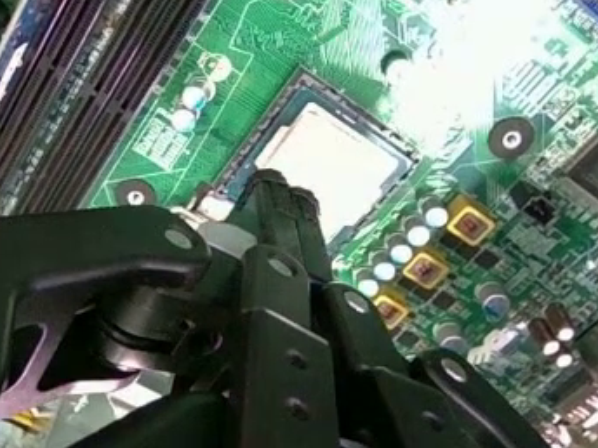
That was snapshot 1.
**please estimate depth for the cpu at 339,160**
19.1 cm.

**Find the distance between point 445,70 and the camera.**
18.6 cm.

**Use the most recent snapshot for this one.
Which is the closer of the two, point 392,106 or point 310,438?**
Point 310,438.

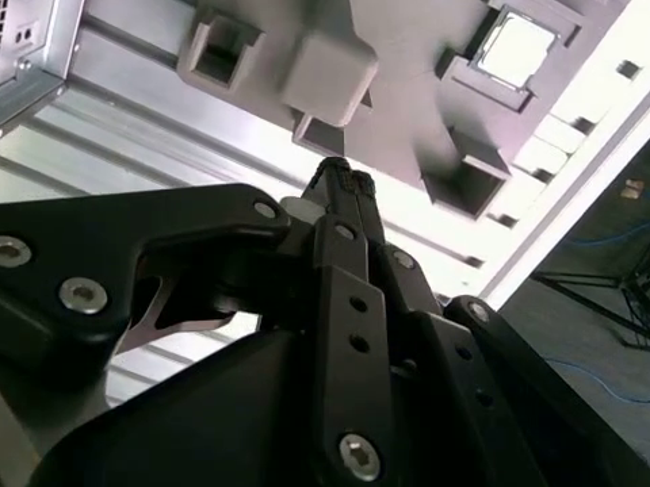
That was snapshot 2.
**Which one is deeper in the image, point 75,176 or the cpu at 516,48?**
Point 75,176.

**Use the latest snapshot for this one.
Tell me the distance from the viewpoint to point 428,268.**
40.8 cm.

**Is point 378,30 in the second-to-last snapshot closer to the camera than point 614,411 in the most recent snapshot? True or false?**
True.

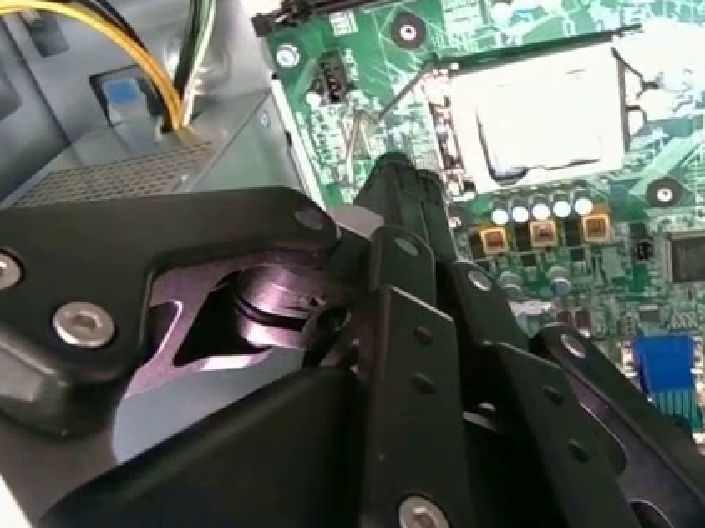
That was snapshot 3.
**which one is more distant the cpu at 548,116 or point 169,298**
The cpu at 548,116.

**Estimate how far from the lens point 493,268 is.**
26.6 cm.

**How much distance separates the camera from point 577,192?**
23.7 cm.

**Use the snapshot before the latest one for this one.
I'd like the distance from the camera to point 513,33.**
29.5 cm.

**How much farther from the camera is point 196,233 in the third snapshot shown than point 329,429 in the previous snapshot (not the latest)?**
3.0 cm.

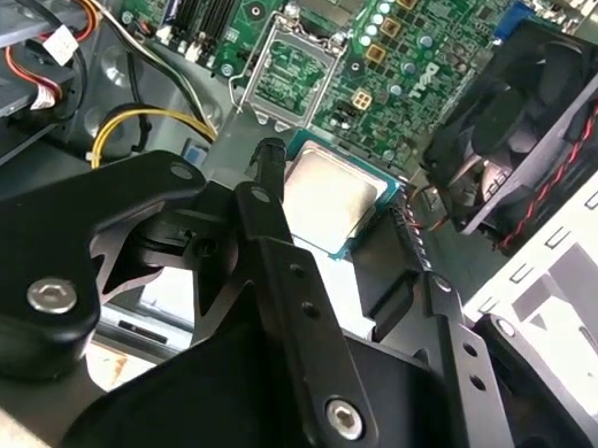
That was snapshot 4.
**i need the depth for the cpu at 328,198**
14.9 cm.

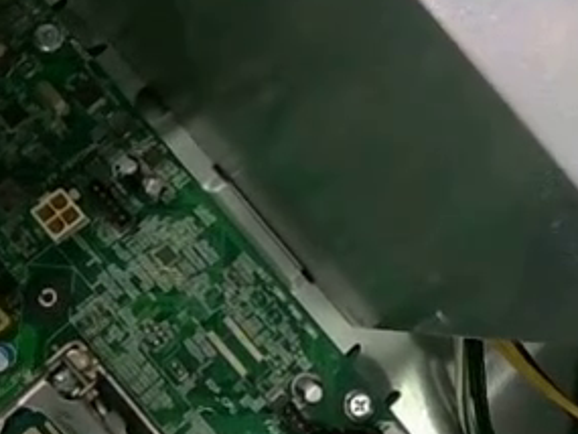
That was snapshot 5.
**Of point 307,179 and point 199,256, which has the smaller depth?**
Point 307,179.

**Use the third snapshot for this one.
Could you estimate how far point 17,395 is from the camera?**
7.0 cm.

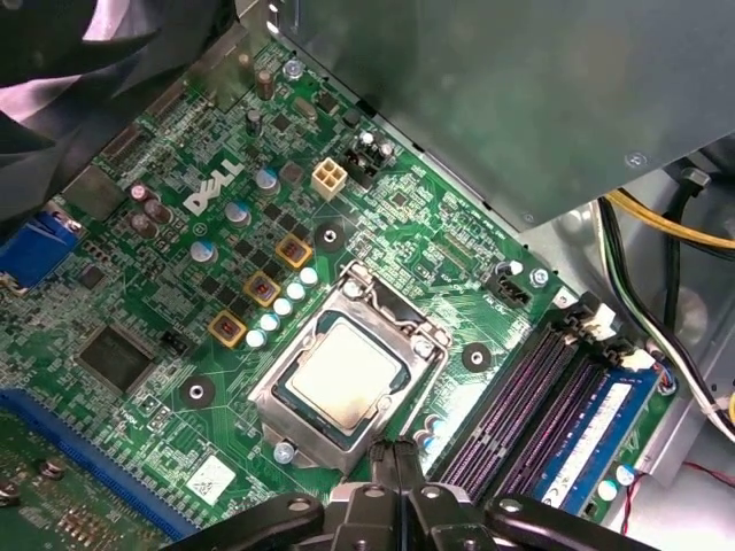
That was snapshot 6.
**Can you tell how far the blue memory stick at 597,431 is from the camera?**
16.1 cm.

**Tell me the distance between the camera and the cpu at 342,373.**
16.6 cm.

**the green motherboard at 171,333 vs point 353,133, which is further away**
Point 353,133.

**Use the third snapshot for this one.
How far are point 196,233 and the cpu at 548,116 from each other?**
15.6 cm.

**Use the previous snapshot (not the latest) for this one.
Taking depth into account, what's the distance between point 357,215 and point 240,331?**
7.3 cm.

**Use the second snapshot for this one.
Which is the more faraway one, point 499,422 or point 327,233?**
Point 327,233.

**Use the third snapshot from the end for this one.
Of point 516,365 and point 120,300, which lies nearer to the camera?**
Point 516,365.

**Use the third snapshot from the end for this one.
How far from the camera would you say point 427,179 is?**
31.3 cm.

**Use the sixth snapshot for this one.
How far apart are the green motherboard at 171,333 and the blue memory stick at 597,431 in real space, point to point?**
15.6 cm.

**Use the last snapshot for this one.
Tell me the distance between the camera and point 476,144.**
17.1 cm.

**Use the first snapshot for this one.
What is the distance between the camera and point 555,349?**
21.7 cm.

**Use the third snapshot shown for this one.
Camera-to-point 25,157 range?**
26.8 cm.

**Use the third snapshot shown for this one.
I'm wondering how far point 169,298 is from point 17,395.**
2.8 cm.

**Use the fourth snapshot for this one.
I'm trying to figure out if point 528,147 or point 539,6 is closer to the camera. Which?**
Point 528,147.

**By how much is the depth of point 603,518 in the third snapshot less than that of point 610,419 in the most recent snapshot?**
8.5 cm.

